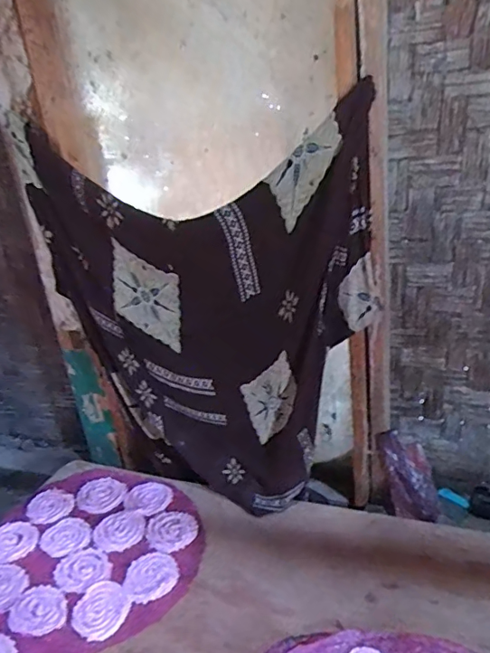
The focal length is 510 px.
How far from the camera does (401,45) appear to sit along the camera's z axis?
26.60 inches

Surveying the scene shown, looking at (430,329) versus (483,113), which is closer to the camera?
(483,113)

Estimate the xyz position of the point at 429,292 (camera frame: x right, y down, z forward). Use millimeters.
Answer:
(291, -53, 805)

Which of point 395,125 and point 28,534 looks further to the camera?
point 28,534

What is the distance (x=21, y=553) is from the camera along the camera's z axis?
77.1 centimetres

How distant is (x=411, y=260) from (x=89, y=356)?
0.611 meters

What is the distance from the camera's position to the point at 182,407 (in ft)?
2.797

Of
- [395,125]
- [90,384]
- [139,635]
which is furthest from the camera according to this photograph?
[90,384]

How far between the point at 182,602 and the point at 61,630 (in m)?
0.153

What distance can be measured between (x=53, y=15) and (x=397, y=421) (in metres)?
0.861

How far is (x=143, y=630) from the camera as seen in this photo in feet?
2.127

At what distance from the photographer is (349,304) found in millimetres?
726

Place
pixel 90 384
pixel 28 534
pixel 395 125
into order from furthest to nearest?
1. pixel 90 384
2. pixel 28 534
3. pixel 395 125

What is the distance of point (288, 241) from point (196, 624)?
51.2cm

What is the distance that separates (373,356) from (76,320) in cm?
53.7

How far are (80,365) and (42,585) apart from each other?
41.3 cm

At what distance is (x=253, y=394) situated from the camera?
2.634 ft

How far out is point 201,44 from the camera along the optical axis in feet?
2.448

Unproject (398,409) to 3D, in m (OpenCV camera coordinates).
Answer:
(0.273, 0.147, 0.911)

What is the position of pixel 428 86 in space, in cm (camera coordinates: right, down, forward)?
(24.5, -32.1, 68.3)

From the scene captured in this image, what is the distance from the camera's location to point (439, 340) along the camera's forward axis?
0.839 m

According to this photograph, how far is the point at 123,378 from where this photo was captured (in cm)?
86.8

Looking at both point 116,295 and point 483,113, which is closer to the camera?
point 483,113
